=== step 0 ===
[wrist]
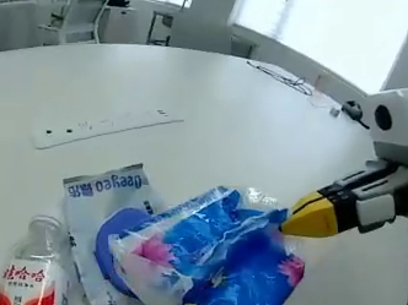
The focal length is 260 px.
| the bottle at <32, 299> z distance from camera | 11.8 cm |
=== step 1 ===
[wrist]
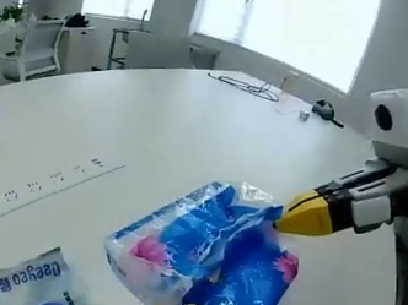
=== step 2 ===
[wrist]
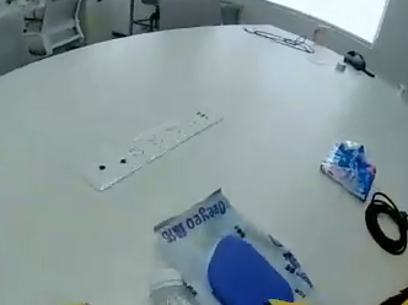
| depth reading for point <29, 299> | 18.8 cm |
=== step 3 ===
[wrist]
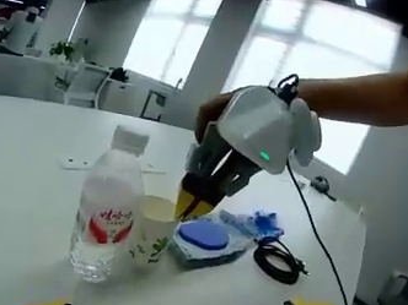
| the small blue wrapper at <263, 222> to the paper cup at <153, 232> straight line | 38.4 cm |
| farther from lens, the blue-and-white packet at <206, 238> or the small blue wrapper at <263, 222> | the small blue wrapper |
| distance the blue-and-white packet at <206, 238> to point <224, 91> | 289.6 cm |
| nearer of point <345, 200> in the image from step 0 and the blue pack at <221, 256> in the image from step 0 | the blue pack at <221, 256> in the image from step 0 |
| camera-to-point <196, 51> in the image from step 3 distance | 357.8 cm |
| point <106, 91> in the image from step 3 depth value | 322.7 cm |
